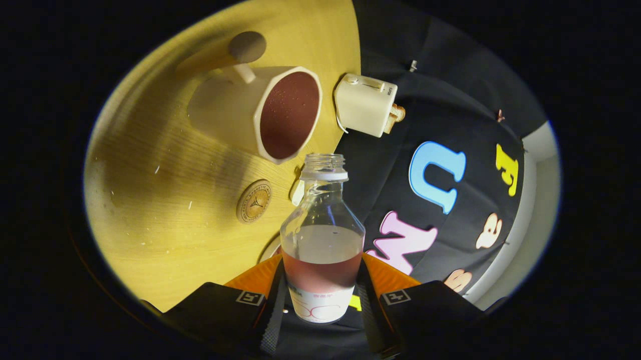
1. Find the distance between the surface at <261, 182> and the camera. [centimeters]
about 23.3 cm
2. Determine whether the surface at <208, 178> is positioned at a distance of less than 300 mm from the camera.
yes
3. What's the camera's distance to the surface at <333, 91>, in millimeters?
about 368 mm
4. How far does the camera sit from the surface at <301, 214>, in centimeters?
about 10.3 cm
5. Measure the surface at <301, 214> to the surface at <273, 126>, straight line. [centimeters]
about 7.8 cm
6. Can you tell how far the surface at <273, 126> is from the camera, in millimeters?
about 114 mm
